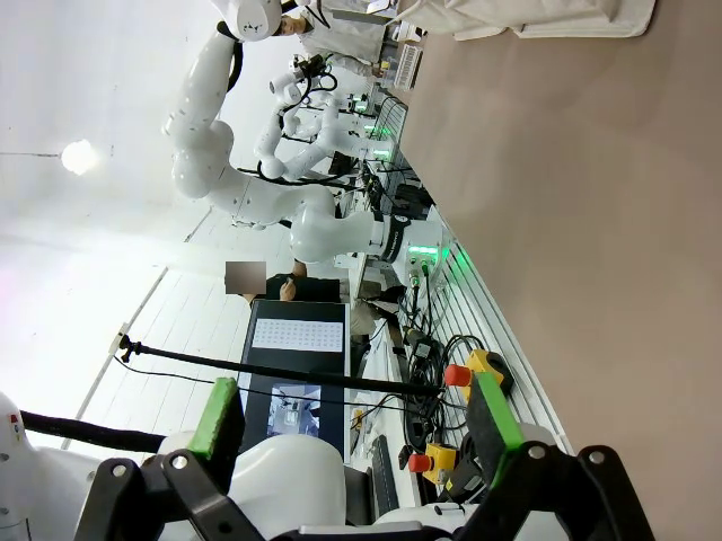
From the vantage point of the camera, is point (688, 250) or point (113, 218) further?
point (113, 218)

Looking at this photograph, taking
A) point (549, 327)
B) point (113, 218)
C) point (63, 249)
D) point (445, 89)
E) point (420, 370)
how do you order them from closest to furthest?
point (549, 327)
point (445, 89)
point (420, 370)
point (63, 249)
point (113, 218)

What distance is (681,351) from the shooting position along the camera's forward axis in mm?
197

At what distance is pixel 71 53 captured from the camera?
349.6 cm

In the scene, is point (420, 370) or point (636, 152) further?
point (420, 370)

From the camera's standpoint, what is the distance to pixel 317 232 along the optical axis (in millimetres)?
1020

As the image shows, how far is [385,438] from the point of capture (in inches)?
44.89

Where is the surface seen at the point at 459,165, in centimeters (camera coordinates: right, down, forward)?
(16.3, -18.9, 65.0)

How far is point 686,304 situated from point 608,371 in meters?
0.084

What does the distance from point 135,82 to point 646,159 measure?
5253 millimetres

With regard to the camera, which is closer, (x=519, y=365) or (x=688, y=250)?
(x=688, y=250)

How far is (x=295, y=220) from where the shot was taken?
1.024 meters

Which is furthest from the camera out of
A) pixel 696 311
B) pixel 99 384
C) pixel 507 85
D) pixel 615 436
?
pixel 99 384

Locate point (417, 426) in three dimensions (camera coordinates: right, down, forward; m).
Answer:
(0.140, 0.372, 0.968)

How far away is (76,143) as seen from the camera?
406.3 centimetres

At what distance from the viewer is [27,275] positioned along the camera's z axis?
3.172 m

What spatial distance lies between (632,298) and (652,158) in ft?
0.350

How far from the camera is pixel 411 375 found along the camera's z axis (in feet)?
3.459

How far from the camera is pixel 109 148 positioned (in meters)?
4.271

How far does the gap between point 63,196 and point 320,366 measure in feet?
16.782

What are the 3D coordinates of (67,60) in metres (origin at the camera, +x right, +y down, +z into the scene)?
(-3.639, -2.689, 3.519)

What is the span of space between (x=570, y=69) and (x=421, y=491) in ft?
2.796

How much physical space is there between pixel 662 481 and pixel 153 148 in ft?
17.598
